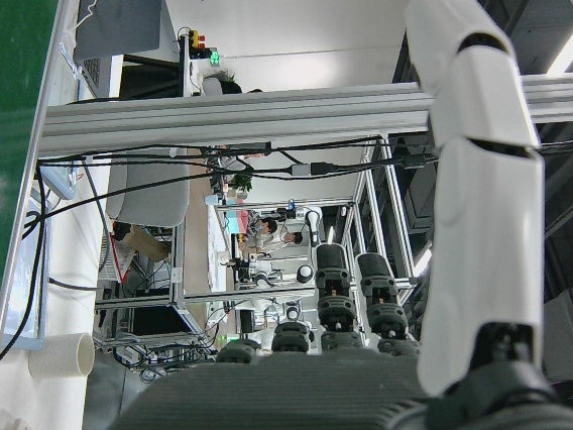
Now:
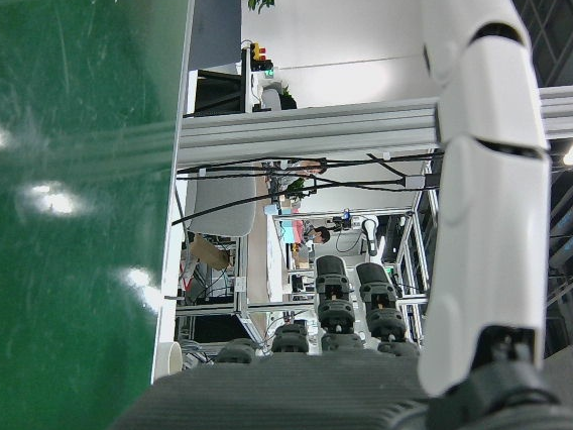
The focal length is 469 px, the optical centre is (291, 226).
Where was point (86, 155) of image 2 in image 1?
out of view
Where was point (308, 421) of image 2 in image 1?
on the gripper
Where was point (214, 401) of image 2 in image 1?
on the gripper
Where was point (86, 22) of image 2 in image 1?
out of view
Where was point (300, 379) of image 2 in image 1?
on the gripper
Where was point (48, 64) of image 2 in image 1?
out of view
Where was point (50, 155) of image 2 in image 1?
out of view
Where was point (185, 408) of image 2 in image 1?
on the gripper
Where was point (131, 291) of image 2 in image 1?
out of view
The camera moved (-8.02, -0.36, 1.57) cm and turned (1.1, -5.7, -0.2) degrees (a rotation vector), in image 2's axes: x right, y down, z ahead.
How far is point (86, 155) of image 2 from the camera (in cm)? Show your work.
Same point in image 1: out of view, so can't triangulate
Depth by eye ~ 24.0 cm
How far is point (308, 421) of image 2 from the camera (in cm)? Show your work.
Same point in image 1: it moves with the camera, so can't triangulate
Depth by eye ~ 10.0 cm
